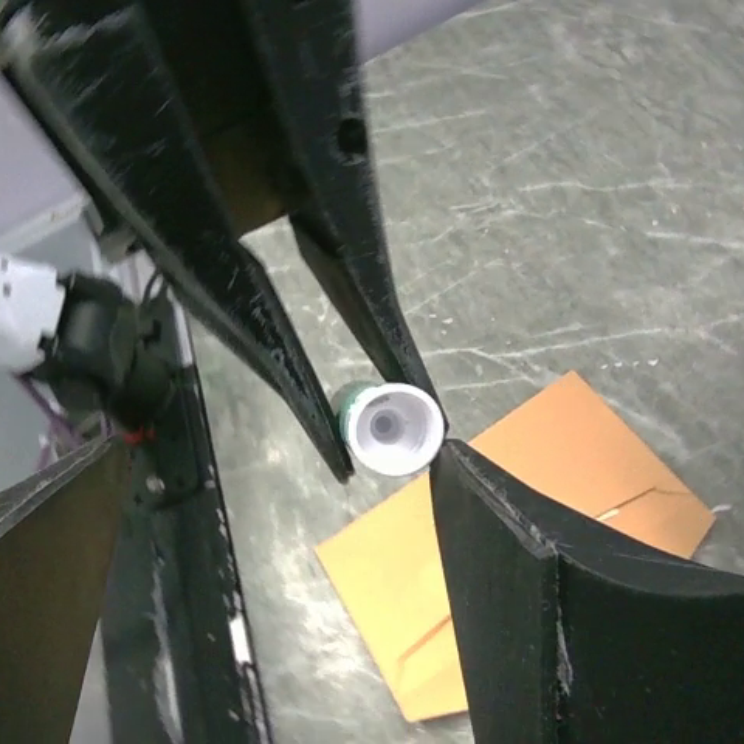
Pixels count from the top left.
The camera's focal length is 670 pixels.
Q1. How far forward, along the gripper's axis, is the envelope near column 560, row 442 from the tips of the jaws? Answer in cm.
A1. 16.8 cm

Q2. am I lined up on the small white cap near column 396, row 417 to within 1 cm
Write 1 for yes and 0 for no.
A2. 0

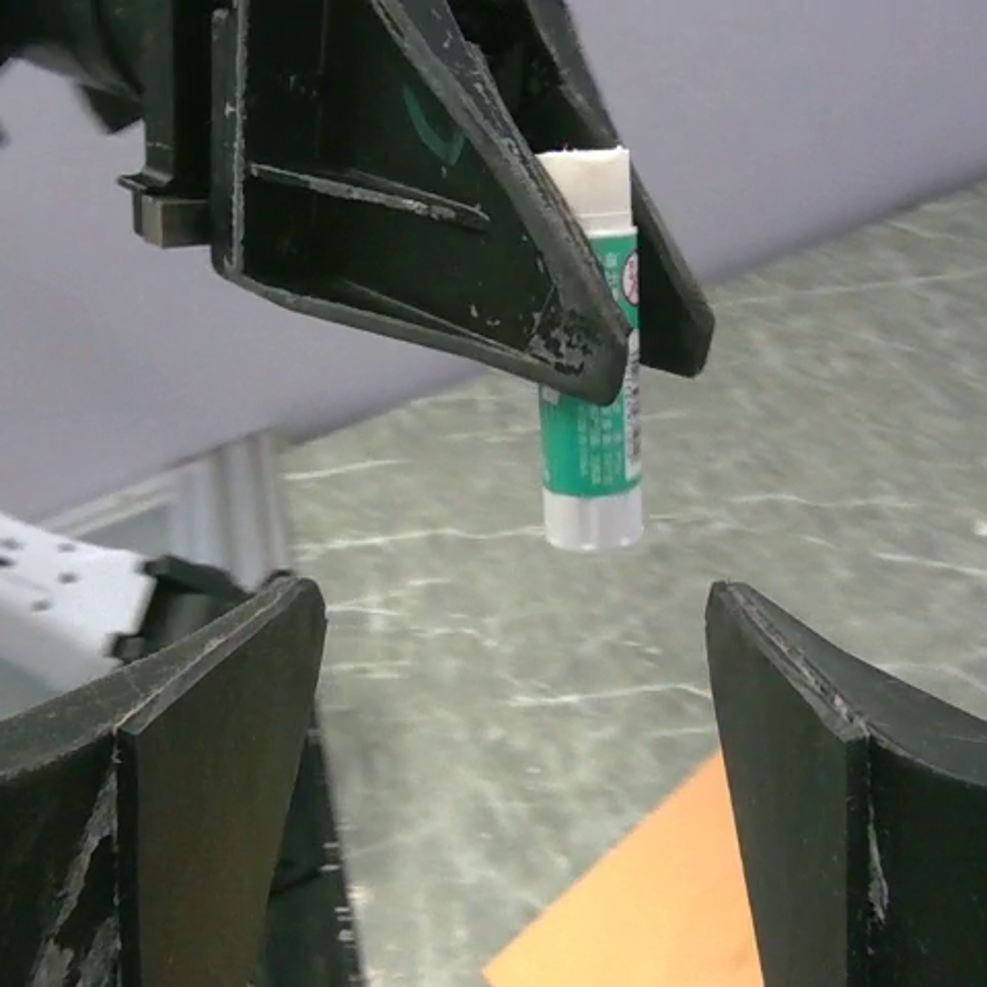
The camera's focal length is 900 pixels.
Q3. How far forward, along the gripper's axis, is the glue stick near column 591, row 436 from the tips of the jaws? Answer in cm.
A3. 3.3 cm

